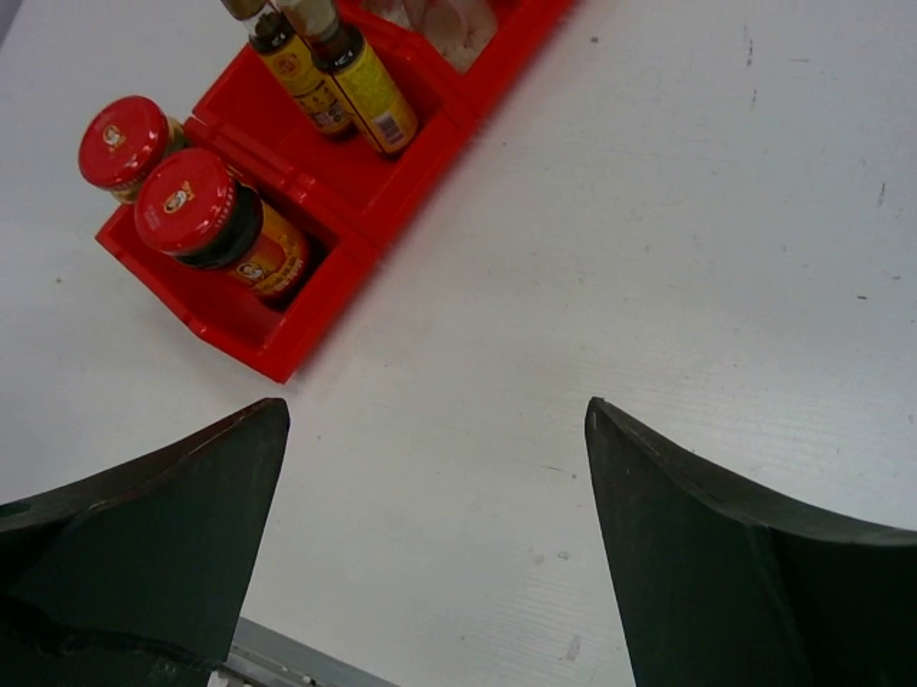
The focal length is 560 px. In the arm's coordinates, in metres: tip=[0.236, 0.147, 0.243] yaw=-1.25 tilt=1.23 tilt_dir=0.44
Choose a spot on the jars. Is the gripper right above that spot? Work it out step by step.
Jars: pixel (215, 222)
Spot straight below the gripper: (559, 487)
Gap right in the picture ≈ -0.167 m
Gap up in the picture ≈ 0.138 m
Picture right, in the arm's axes = (cos(yaw), sin(yaw)) = (cos(-1.25), sin(-1.25)) = (0.315, -0.949)
Picture up, in the arm's axes = (-sin(yaw), cos(yaw)) = (0.949, 0.315)
Move = gap right × picture right + gap up × picture up = -0.167 × (0.315, -0.949) + 0.138 × (0.949, 0.315) = (0.078, 0.202) m
New position = tip + move = (0.236, 0.147) + (0.078, 0.202) = (0.314, 0.349) m
Distance to move = √(0.078² + 0.202²) = 0.217 m
Lined up (within 0.02 m)? 0.217 ≥ 0.02, so no
